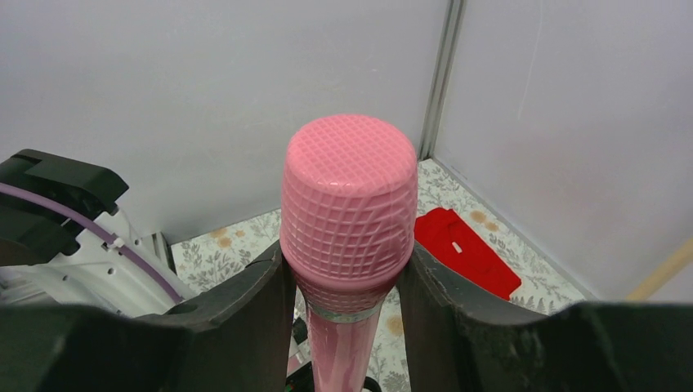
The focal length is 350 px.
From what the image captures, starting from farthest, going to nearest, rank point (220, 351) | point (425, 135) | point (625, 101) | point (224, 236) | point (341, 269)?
point (425, 135) → point (224, 236) → point (625, 101) → point (341, 269) → point (220, 351)

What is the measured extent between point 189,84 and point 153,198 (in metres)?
0.261

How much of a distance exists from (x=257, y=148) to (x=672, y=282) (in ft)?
2.609

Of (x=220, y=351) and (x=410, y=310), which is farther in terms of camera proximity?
(x=410, y=310)

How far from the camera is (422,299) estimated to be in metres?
0.096

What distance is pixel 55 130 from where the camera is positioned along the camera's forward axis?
1.838 ft

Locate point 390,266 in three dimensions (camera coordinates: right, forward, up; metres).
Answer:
(0.012, 0.105, -0.020)

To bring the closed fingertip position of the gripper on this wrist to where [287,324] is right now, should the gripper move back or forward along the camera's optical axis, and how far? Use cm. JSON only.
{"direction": "back", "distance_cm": 3.0}

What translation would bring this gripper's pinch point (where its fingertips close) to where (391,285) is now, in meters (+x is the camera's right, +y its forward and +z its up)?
(0.014, -0.035, -0.009)

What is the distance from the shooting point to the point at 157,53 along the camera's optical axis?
56.0 centimetres

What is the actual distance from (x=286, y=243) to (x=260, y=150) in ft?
2.283

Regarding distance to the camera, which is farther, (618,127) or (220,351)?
(618,127)

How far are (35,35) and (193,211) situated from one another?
1.347ft

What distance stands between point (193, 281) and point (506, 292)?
61.0 cm

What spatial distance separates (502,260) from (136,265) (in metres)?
0.682

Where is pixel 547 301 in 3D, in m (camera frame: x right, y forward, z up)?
(0.385, 0.685, -0.199)

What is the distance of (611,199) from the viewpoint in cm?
61.8

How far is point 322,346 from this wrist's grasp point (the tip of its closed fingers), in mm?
46

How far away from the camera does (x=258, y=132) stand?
743 mm

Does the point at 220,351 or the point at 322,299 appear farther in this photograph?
the point at 322,299

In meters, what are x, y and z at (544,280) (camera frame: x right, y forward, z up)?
(0.400, 0.721, -0.165)

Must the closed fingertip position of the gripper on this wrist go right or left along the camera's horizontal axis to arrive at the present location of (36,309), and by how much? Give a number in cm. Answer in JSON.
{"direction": "left", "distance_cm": 3.0}

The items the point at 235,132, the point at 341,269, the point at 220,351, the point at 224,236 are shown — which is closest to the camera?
the point at 220,351

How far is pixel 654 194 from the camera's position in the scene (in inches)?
21.87

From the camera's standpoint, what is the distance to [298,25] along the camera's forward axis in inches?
25.15

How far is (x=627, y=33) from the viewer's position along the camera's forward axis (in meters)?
0.520

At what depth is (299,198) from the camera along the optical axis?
93 millimetres
